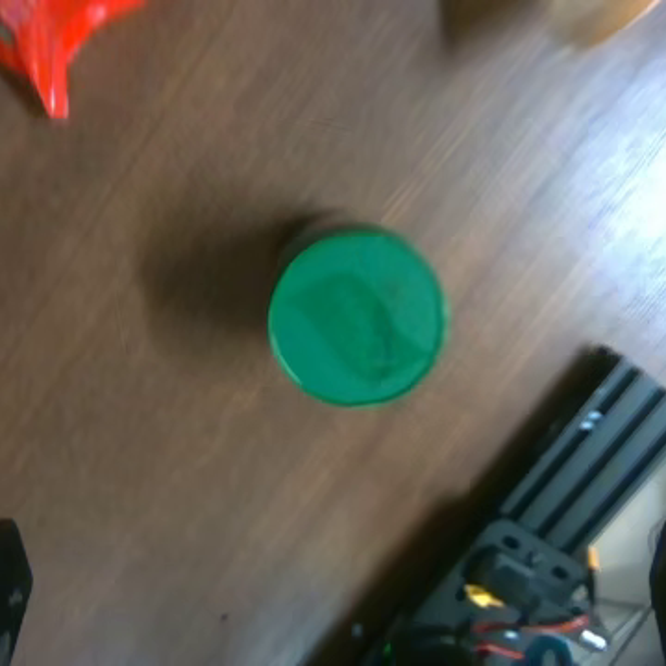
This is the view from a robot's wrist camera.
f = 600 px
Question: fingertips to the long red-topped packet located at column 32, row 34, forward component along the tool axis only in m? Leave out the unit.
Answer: 0.189

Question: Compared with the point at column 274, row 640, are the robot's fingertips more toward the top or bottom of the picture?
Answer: top

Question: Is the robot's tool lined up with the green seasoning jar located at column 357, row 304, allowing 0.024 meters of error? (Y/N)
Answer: Y

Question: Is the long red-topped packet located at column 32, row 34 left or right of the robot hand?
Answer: left

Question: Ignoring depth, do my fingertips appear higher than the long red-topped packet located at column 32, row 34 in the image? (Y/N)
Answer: N

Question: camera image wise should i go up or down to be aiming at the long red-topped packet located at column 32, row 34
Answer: up

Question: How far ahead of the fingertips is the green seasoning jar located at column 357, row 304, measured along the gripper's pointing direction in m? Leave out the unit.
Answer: 0.128

